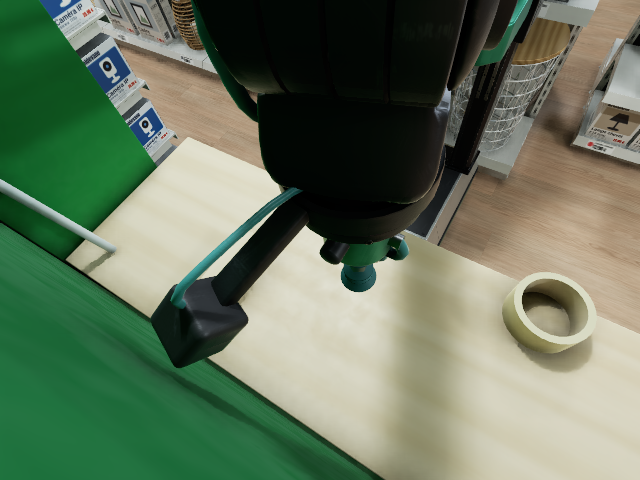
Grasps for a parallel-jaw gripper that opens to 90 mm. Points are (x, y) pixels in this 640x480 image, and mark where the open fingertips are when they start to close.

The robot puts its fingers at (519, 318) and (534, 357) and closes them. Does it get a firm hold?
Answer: No

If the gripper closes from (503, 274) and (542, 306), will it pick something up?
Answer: Yes

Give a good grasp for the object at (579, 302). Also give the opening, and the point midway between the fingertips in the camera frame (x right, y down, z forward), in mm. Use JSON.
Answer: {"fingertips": [[559, 330], [581, 352]], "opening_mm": 33, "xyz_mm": [316, 127, 466]}

